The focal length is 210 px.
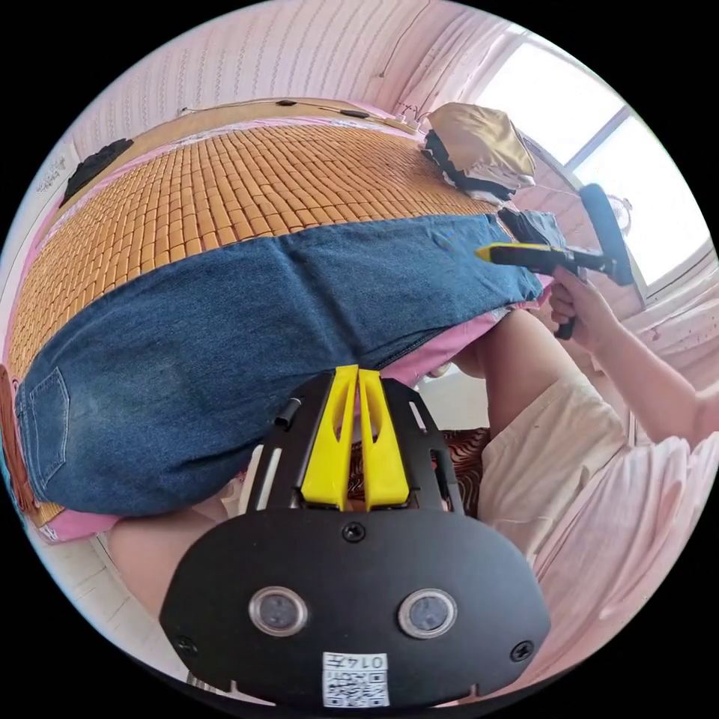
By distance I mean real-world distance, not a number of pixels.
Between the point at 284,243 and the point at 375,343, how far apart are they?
238 millimetres

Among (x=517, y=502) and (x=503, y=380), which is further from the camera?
(x=503, y=380)

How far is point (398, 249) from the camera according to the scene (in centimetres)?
38.5

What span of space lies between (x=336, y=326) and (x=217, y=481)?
0.862 ft

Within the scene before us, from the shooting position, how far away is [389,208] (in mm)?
445

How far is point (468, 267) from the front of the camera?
1.452 ft

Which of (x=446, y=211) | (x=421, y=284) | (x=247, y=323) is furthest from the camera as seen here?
(x=446, y=211)

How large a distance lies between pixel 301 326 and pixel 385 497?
0.844 ft

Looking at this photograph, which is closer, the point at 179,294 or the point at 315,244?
the point at 179,294

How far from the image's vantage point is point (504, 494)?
0.809 ft

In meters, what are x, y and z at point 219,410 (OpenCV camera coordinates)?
(-0.176, 0.052, 0.219)

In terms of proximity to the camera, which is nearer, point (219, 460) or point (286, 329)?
point (219, 460)

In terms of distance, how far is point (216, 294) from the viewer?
0.252m

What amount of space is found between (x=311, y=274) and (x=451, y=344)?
300 millimetres

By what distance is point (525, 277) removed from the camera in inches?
22.54

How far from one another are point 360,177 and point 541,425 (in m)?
0.750

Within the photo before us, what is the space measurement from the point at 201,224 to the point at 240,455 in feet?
1.424

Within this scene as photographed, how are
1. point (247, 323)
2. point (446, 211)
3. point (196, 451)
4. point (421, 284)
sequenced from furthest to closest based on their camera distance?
point (446, 211) > point (421, 284) > point (247, 323) > point (196, 451)

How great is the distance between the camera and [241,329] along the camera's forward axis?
254 mm

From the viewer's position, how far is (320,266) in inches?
12.46

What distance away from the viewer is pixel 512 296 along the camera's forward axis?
19.78 inches

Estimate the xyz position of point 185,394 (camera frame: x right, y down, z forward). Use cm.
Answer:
(-22.2, 3.3, 20.7)

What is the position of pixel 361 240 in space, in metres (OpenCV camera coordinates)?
(-0.004, -0.243, 0.361)
